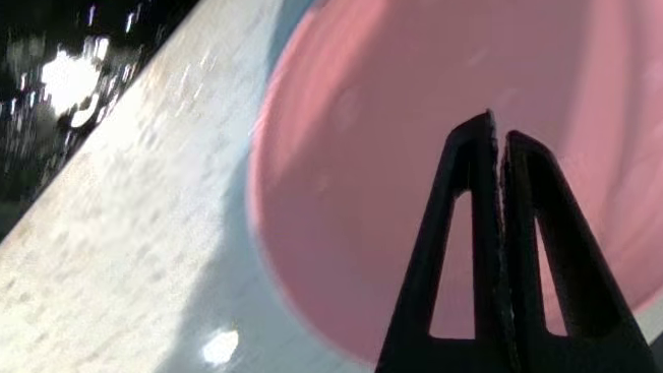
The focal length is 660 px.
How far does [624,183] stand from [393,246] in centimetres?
10.8

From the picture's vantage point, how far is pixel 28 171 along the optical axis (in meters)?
0.228

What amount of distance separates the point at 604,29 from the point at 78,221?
20.4 centimetres

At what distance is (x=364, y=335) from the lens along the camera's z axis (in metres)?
0.264

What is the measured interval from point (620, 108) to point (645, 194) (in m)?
0.044

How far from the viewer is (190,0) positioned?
211mm

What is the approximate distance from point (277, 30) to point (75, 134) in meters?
0.072

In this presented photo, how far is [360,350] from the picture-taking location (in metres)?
0.263

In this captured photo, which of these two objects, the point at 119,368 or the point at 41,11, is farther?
the point at 119,368

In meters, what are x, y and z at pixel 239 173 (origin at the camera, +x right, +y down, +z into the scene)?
(-0.031, -0.005, 0.241)

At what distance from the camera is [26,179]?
22.9cm

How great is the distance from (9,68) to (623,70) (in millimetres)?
218

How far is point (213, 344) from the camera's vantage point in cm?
27.2

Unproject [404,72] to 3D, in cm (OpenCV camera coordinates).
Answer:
(2.7, -4.1, 23.4)

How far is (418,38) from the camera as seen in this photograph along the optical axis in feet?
0.746

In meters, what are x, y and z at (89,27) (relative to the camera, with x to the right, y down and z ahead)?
(-0.071, -0.048, 0.209)

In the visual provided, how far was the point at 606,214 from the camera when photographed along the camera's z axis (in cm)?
28.0

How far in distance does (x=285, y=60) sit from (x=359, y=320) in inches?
4.34

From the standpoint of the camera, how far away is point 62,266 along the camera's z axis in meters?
0.245
